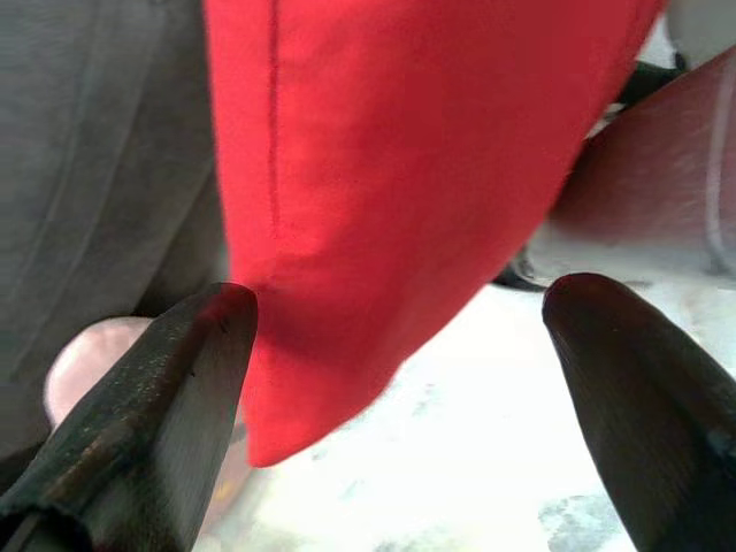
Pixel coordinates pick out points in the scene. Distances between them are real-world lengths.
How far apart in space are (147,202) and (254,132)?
443 millimetres

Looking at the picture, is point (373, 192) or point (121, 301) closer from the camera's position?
point (373, 192)

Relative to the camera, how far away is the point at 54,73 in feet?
1.290

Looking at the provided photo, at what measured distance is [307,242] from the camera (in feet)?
0.295

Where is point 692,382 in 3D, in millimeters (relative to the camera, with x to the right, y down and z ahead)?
(44, 15, 64)

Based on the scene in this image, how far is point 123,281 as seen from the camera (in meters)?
0.497

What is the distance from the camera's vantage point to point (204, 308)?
8.1 cm

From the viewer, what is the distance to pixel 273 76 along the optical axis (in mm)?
73

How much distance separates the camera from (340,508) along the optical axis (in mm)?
767

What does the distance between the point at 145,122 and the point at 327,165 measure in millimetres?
419

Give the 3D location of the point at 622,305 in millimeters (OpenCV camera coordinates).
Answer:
(45, 6, 84)

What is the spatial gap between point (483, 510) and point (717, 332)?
15.92 inches

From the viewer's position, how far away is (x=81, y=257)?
44.9cm

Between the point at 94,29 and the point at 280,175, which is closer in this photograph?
the point at 280,175

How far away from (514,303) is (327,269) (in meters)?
0.616

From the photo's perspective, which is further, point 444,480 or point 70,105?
point 444,480

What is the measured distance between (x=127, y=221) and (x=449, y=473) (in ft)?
1.848

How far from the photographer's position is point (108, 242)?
460mm

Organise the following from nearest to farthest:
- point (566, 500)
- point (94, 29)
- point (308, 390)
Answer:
point (308, 390) → point (94, 29) → point (566, 500)

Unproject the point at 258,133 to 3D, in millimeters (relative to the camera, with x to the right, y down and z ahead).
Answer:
(-19, -23, 80)

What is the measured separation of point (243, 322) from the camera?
3.51 inches

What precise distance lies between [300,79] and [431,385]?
680mm

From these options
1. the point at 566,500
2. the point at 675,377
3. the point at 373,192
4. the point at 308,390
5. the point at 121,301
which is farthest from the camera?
the point at 566,500
